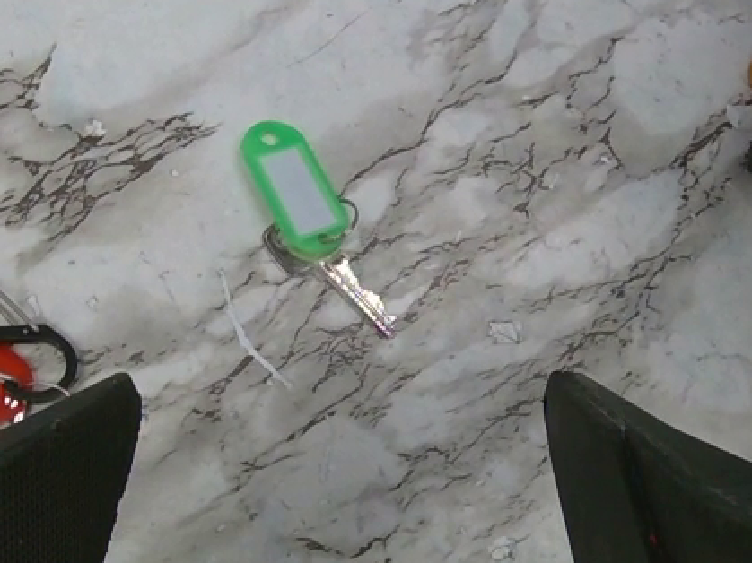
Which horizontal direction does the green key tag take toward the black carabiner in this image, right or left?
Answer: left
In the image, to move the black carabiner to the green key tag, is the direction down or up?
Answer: up
